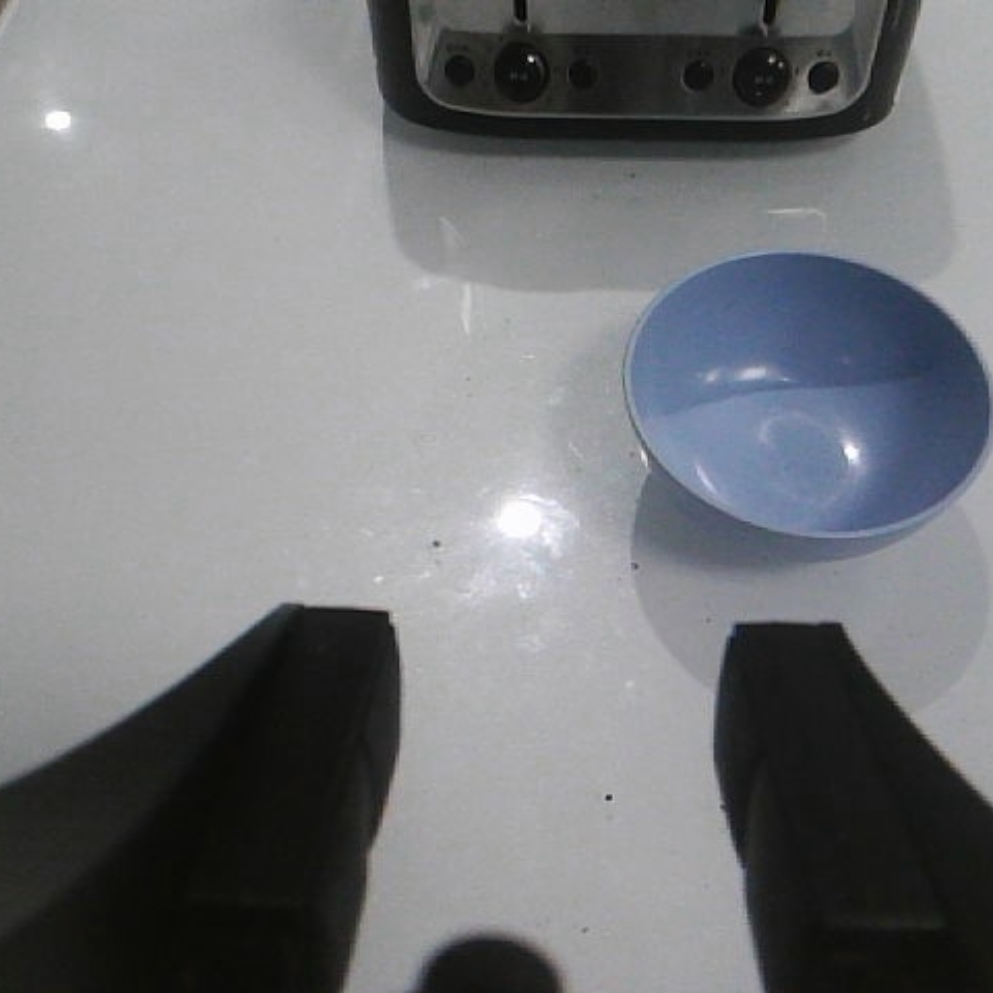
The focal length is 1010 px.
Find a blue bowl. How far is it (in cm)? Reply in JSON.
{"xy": [801, 387], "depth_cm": 43.3}
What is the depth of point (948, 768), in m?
0.089
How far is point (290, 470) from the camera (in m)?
0.418
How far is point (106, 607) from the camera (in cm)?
38.2
